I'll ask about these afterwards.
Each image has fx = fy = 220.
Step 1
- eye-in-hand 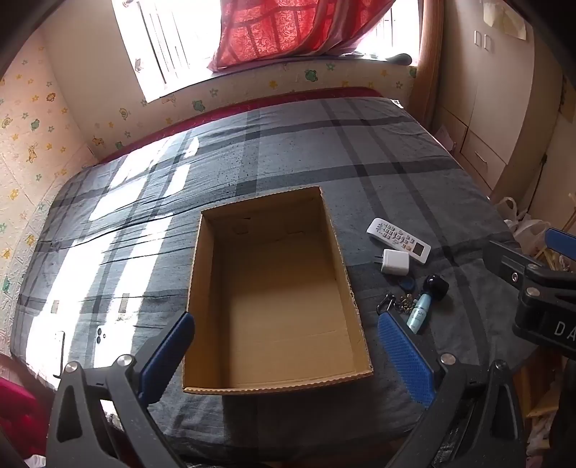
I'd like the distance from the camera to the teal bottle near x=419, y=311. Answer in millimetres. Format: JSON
{"answer_mm": 302}

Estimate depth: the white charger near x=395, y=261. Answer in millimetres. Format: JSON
{"answer_mm": 360}

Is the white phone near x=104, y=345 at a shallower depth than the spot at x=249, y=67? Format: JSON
{"answer": true}

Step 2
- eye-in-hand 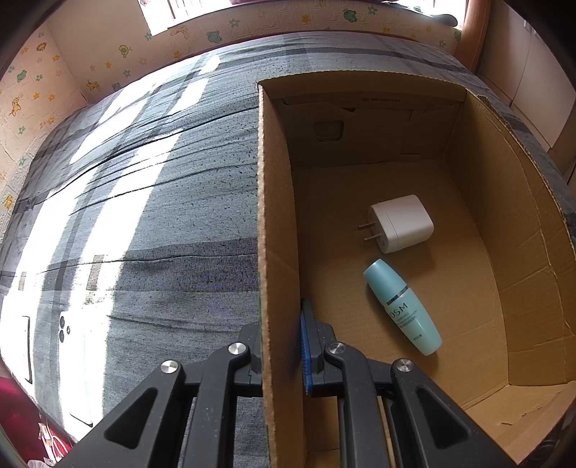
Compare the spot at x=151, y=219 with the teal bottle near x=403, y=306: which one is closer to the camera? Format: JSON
{"answer": "teal bottle near x=403, y=306"}

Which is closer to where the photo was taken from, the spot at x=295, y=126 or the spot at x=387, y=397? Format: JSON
{"answer": "spot at x=387, y=397"}

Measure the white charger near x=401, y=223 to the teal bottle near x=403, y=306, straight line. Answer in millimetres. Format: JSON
{"answer_mm": 68}

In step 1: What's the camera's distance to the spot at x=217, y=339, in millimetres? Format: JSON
{"answer_mm": 334}

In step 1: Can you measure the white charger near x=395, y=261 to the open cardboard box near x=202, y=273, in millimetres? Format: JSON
{"answer_mm": 326}

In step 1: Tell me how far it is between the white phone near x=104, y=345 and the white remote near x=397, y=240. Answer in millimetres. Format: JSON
{"answer_mm": 683}

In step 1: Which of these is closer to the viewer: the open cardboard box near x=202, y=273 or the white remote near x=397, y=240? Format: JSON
{"answer": "open cardboard box"}

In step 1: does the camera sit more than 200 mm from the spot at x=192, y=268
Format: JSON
{"answer": true}

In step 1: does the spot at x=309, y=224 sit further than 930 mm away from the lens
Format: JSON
{"answer": false}

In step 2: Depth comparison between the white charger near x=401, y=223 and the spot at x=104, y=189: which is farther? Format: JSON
{"answer": "spot at x=104, y=189"}

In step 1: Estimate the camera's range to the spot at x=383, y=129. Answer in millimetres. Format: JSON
{"answer_mm": 653}

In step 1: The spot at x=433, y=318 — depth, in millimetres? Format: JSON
{"answer_mm": 302}

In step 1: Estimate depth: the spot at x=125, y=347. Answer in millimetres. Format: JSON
{"answer_mm": 352}

